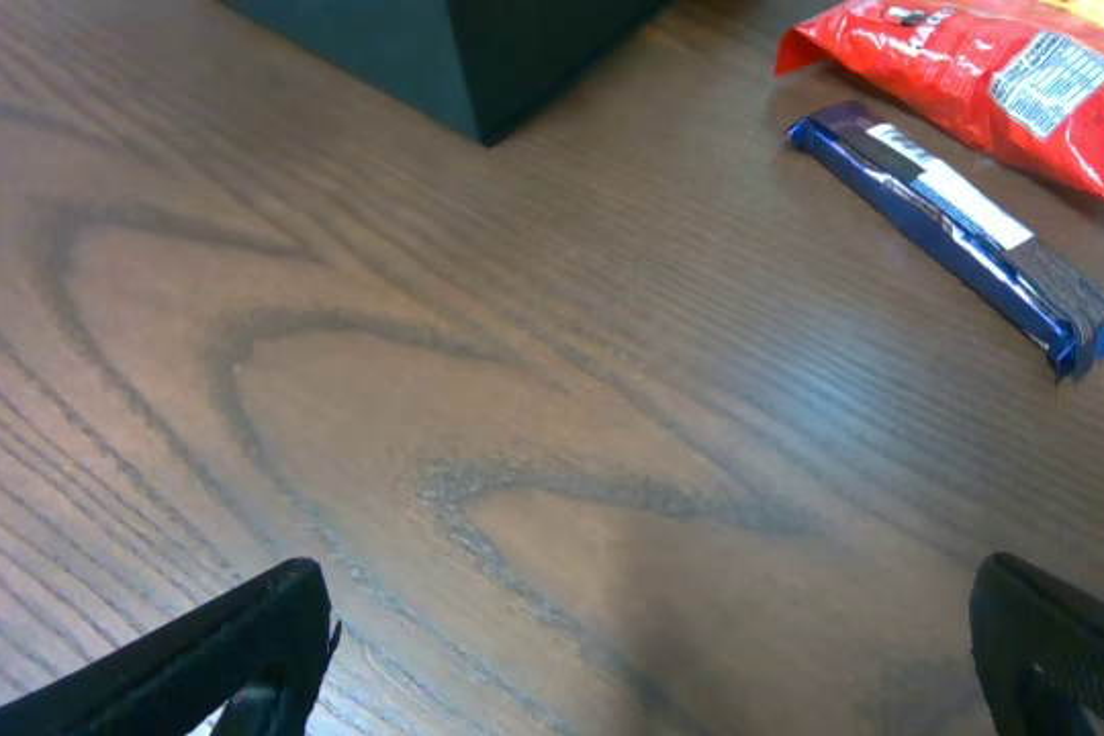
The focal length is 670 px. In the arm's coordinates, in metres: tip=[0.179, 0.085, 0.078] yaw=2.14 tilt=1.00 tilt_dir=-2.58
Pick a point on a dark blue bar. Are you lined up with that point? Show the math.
Dark blue bar: pixel (953, 215)
Going straight down, the gripper lands at: (638, 687)
Offset right in the image ≈ 0.110 m
Offset up in the image ≈ 0.147 m
Image right, in the arm's axes = (cos(yaw), sin(yaw)) = (cos(2.14), sin(2.14)) = (-0.539, 0.842)
Image up, in the arm's axes = (-sin(yaw), cos(yaw)) = (-0.842, -0.539)
Move = offset right × image right + offset up × image up = 0.110 × (-0.539, 0.842) + 0.147 × (-0.842, -0.539) = (-0.183, 0.013) m
Goal = tip + move = (0.179, 0.085) + (-0.183, 0.013) = (-0.004, 0.098) m
Length of the move = √((-0.183)² + 0.013²) = 0.183 m
Lined up (within 0.02 m)? 0.183 ≥ 0.02, so no
